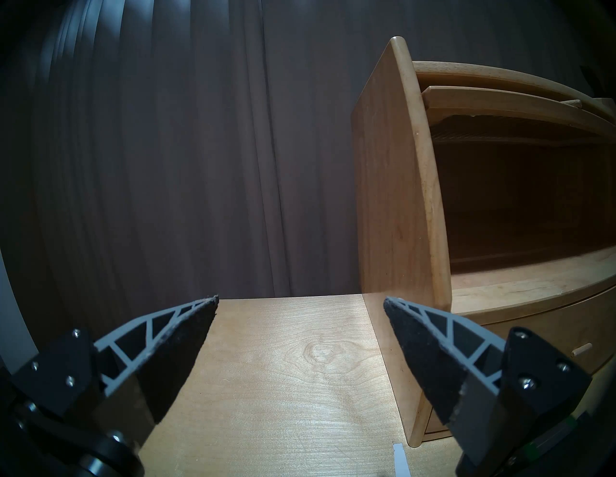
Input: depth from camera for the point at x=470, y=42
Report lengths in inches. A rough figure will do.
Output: Close to 32 in.
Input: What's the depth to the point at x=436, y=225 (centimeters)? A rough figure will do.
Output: Roughly 16 cm from the viewpoint.
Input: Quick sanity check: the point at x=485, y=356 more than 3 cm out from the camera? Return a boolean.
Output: True
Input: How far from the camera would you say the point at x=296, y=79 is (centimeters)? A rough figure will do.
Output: Around 93 cm.
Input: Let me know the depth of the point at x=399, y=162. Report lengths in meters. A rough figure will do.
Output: It's 0.21 m away.
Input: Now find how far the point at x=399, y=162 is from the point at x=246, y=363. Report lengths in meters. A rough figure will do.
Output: Approximately 0.35 m.
